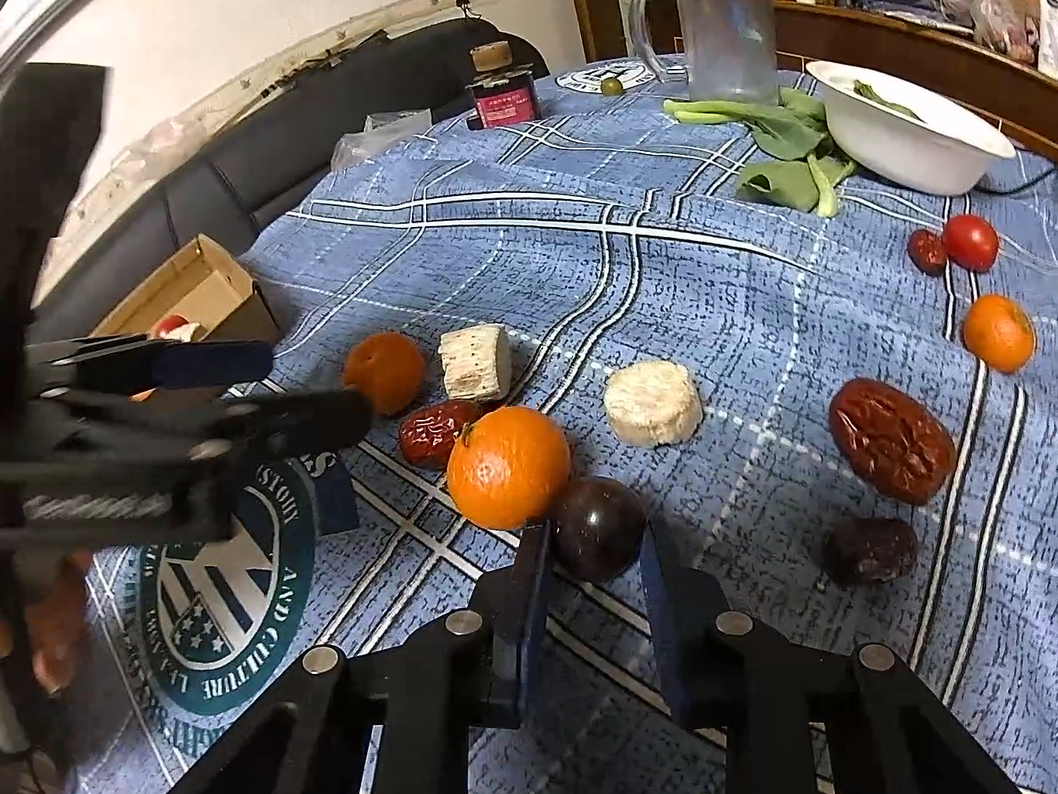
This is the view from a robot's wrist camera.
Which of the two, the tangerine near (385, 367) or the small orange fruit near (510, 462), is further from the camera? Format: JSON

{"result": "tangerine"}

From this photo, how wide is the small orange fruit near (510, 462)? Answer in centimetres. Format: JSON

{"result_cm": 3.0}

